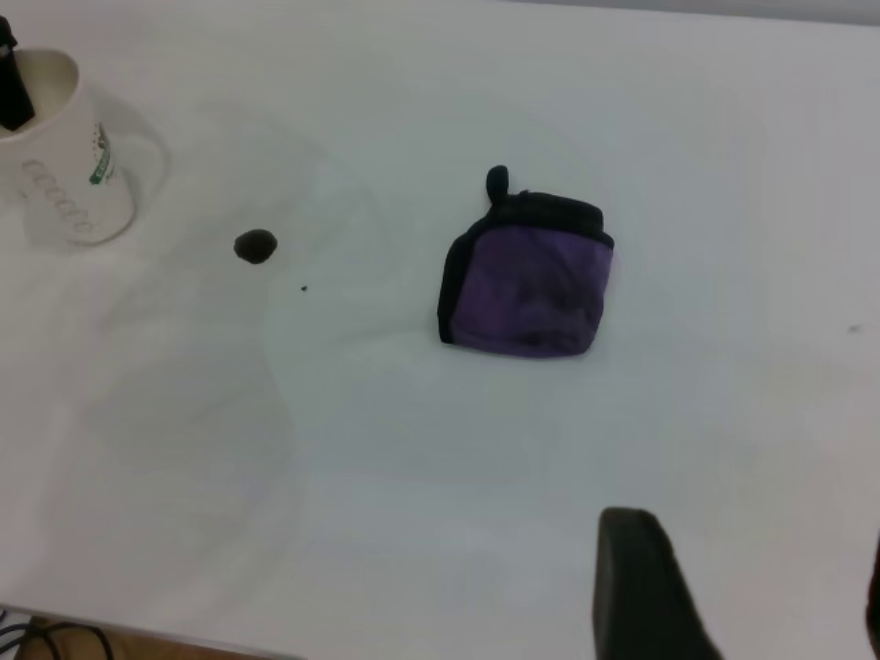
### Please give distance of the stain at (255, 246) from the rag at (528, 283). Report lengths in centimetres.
20 cm.

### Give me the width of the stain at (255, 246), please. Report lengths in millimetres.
30 mm.

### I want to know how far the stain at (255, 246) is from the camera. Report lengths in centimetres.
61 cm.

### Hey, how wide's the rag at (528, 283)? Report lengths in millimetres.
111 mm.

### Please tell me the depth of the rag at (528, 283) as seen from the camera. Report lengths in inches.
22 in.

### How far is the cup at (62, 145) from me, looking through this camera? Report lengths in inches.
21 in.

